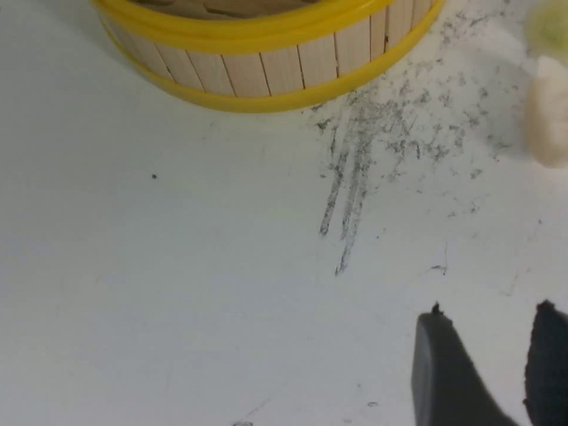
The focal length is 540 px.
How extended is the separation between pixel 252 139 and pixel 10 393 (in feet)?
0.616

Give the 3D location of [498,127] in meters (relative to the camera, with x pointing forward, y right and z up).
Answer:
(0.287, 0.113, 0.045)

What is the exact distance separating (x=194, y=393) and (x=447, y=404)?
202 millimetres

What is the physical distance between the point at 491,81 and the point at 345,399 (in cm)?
18.6

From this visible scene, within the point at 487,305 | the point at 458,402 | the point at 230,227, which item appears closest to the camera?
the point at 458,402

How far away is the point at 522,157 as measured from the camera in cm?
27.8

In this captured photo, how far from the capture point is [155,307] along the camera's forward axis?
11.12 inches

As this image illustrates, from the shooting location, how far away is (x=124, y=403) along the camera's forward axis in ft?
0.875

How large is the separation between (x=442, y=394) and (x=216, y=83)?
240 millimetres

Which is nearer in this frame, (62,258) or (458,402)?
(458,402)

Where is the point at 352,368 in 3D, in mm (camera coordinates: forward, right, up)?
(255, 33, -74)

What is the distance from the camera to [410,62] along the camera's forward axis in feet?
1.018

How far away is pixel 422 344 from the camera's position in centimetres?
9.9

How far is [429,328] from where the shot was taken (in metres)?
0.103

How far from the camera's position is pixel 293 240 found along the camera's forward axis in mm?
283

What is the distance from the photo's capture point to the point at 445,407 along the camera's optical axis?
0.082m

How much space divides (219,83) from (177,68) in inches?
0.94

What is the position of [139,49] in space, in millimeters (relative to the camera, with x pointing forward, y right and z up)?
(295, -79, 89)

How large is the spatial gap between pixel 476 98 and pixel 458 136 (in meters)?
0.025

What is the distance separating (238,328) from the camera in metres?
0.271

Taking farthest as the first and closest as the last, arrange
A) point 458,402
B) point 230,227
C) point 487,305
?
1. point 230,227
2. point 487,305
3. point 458,402

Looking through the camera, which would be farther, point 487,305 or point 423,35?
point 423,35
